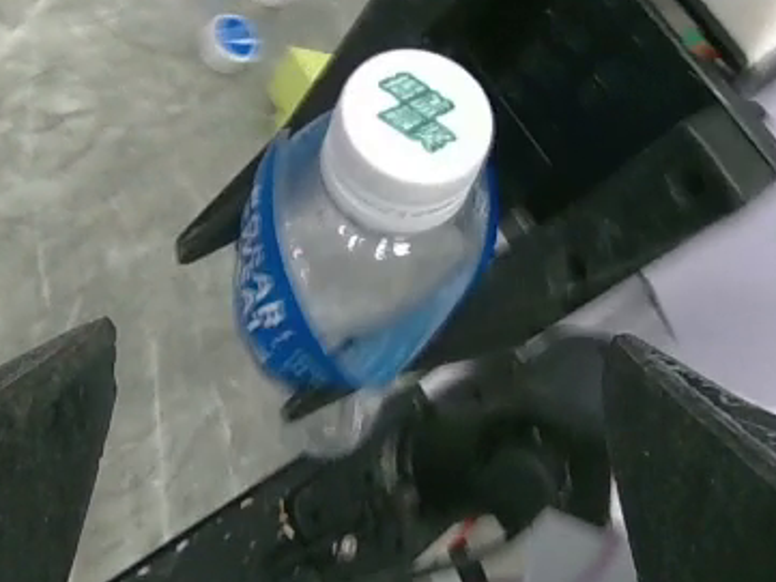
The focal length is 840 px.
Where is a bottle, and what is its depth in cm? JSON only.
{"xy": [368, 215], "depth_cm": 16.0}
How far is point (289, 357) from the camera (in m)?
0.186
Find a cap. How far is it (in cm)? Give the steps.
Location: (407, 140)
Endpoints: (363, 225), (447, 58)
Size in pixels = sqrt((447 - 363)^2 + (225 - 58)^2) = 187 px
True size: about 3.5 cm
Distance = focal length * true size / size in pixels = 840 * 3.5 / 187 = 15.7 cm
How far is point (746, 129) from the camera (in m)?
0.168
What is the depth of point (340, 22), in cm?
54.8
